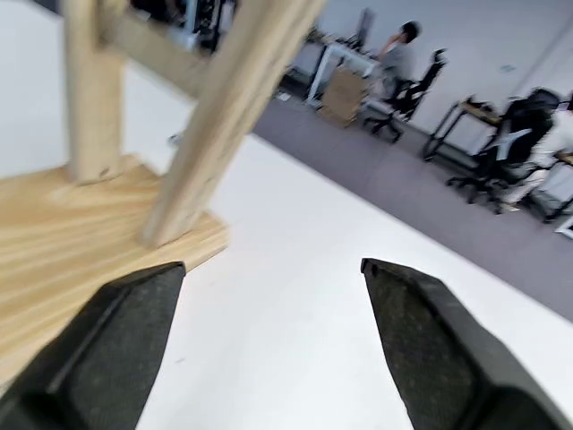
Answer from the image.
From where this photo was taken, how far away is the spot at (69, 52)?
15.0 cm
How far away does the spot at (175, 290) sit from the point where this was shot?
9.3 cm
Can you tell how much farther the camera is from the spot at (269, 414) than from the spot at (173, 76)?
2.1 cm
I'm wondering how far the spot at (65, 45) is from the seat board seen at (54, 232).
10.8 cm
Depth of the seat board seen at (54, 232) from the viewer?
16.9 cm
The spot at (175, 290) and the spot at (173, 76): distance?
10.8 cm
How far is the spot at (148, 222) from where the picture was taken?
17.4 cm
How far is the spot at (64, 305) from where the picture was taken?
14.2 cm
